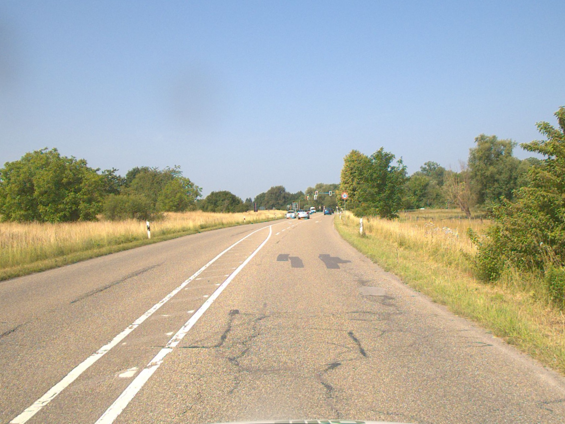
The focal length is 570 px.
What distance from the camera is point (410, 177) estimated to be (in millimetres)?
50021

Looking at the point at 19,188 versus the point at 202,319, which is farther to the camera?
the point at 19,188

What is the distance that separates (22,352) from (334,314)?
422cm

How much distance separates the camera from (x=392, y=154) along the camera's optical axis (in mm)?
48146

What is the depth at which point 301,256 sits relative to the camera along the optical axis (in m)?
18.7

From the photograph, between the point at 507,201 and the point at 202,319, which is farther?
the point at 507,201

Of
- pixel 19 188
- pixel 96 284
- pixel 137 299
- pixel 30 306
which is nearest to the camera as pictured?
pixel 30 306

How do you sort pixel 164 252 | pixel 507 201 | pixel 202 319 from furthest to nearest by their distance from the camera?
pixel 164 252
pixel 507 201
pixel 202 319

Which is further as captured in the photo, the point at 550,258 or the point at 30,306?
the point at 550,258

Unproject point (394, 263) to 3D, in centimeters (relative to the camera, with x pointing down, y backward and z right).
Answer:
(132, -1522, 301)

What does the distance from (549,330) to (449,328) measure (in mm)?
1253

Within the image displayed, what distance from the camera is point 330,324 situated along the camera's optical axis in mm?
7697

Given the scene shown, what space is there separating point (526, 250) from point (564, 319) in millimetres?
4002

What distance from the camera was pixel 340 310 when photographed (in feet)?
28.8

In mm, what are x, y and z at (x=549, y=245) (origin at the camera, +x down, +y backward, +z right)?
(584, -10303, 4844)

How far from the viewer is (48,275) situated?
1374 centimetres

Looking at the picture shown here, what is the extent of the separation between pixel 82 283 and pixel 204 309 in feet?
13.9

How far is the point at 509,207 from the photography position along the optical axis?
42.9 feet

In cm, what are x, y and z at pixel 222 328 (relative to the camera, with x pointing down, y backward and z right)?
(144, -745, -78)

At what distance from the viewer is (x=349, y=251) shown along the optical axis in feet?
68.4

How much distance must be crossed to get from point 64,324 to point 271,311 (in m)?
2.94

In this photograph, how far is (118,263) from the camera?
16624 mm

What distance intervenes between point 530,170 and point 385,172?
125 feet
